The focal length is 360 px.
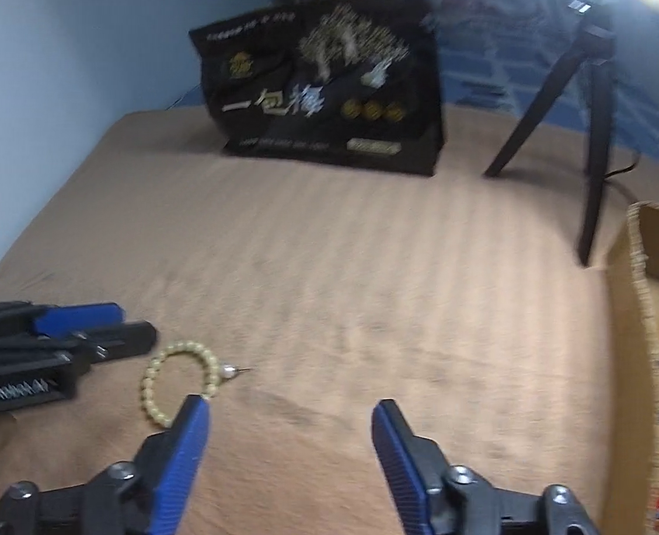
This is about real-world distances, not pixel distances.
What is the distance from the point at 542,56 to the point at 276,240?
0.77m

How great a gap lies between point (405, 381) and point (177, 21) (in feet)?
2.54

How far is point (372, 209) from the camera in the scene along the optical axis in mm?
291

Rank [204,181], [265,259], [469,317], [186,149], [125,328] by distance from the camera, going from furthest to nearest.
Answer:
[186,149] → [204,181] → [265,259] → [469,317] → [125,328]

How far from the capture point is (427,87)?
0.865ft

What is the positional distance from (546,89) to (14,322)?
15.79 inches

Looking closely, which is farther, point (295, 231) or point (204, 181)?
point (204, 181)

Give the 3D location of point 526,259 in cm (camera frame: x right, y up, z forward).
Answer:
(14.7, 0.9, 24.0)

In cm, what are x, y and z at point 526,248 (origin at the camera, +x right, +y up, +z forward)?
(15.2, 1.8, 24.6)

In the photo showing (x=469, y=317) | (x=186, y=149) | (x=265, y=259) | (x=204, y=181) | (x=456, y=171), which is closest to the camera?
(x=469, y=317)

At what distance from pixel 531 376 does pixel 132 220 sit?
1.236 feet

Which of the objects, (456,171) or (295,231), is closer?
(295,231)

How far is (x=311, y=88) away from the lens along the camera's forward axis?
30.9 centimetres

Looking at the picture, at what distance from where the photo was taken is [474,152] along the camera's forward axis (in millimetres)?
333

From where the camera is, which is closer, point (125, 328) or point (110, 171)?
point (125, 328)

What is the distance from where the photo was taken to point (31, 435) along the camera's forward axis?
0.609 ft

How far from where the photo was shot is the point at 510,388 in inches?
7.10

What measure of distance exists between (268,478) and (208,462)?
37 mm

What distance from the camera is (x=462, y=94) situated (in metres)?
0.46

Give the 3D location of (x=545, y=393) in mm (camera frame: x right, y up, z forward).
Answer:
(129, -68, 174)

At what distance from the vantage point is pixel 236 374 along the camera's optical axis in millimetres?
209

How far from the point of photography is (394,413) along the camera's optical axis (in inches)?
3.83

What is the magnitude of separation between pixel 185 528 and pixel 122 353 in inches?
4.09
